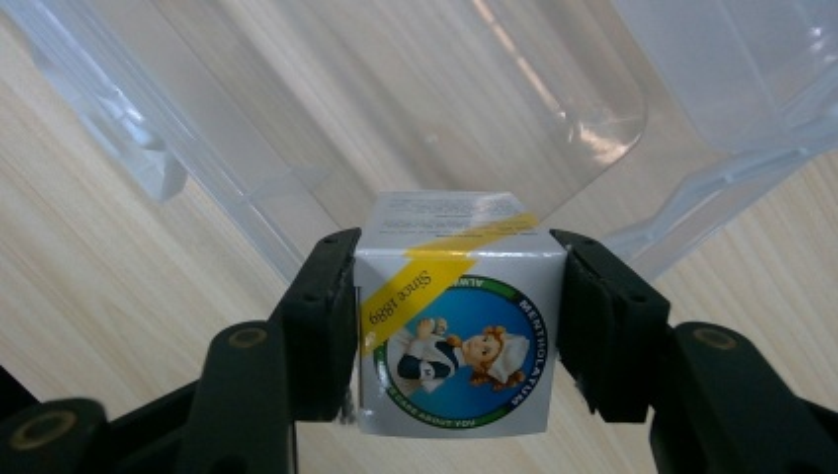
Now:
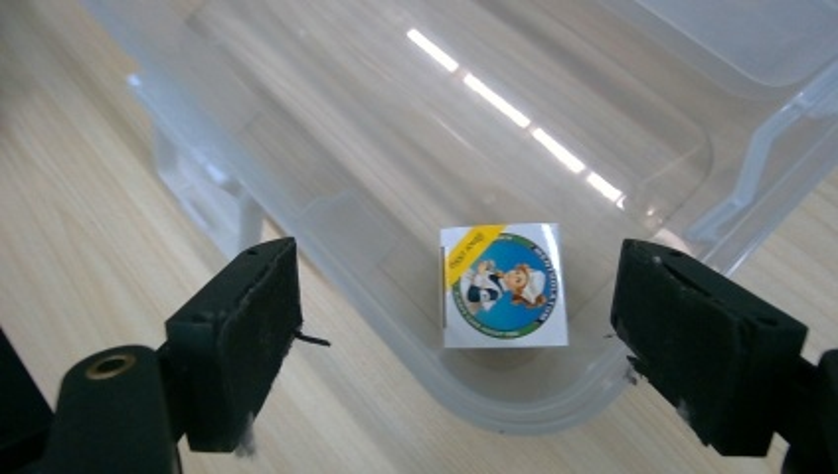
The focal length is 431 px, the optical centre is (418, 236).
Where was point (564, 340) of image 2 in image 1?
moved
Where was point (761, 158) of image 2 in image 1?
[683, 136]
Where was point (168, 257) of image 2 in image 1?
[59, 154]
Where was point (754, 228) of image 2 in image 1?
[656, 200]
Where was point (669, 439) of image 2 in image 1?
hidden
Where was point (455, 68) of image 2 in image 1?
out of view
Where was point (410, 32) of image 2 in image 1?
out of view
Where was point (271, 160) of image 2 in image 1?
[186, 50]
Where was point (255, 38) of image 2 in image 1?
out of view
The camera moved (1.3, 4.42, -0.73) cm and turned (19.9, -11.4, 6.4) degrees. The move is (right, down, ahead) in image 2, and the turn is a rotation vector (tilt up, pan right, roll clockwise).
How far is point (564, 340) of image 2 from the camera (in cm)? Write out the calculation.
In image 1: it moved, so can't triangulate
Depth by eye ≈ 15.1 cm
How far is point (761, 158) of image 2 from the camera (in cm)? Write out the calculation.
In image 1: (683, 136)
Lens distortion: small
Without the rotation = (683, 136) rotated by (-19.9, 11.4, -6.4) degrees = (801, 247)
Shift in y = 247 - 158 = 89 px
Pixels from centre = 247 - 236 = 11 px
Depth = (focal length · move down - pixels from centre · move ahead) / shift = (431 · 4.42 - 11 · (-0.73)) / 89 = (1905.02 - (-8.03)) / 89 = 1913.05 / 89 = 21.5 cm
